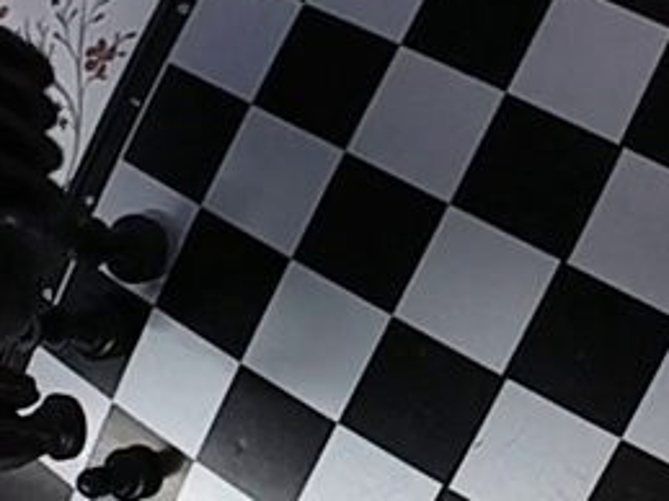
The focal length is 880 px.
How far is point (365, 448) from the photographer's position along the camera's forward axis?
0.728 feet

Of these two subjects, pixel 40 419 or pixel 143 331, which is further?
pixel 143 331

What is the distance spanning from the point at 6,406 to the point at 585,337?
0.132m

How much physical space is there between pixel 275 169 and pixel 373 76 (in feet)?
0.119

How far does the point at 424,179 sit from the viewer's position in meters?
0.221

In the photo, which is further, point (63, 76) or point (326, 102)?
point (63, 76)

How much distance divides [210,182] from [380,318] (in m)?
0.062

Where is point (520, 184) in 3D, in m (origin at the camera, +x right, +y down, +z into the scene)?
(0.045, -0.016, 0.212)

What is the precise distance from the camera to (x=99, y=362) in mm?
253

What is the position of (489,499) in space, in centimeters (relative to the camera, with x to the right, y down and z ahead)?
(3.7, 6.2, 20.9)

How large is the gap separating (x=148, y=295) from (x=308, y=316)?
5.0 centimetres

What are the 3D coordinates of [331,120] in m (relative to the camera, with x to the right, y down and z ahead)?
(-0.001, -0.034, 0.232)

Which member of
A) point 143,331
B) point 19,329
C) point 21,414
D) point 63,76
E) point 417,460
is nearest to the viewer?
point 19,329

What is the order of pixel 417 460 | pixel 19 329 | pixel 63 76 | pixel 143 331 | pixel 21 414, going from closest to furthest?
pixel 19 329 < pixel 21 414 < pixel 417 460 < pixel 143 331 < pixel 63 76

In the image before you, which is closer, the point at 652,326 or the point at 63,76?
the point at 652,326

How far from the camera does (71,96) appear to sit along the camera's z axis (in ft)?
0.935

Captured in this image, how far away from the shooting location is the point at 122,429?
0.249m

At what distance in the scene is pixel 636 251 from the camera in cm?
20.1

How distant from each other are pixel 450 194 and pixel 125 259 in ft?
0.302

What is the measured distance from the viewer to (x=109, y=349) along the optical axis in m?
0.245

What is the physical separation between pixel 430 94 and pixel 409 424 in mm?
84

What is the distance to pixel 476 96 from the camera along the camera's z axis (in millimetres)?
218

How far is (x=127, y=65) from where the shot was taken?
10.12 inches
